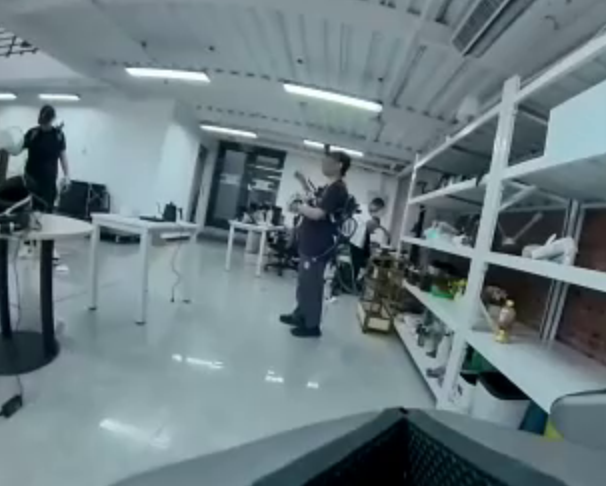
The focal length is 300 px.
What distance is the spot at column 559, row 309 from the camera at? No need to be exact. Tell me briefly.
1.3 m.
Taking the spot at column 235, row 37 as the closer one, how much farther is the spot at column 135, row 145? No need to be exact. Tell me briefly.
Something like 2.1 m.
Length of the straight line joining the spot at column 187, row 403 and the spot at column 559, row 309? No need to be exact. Tell me briefly.
It's about 2.1 m.
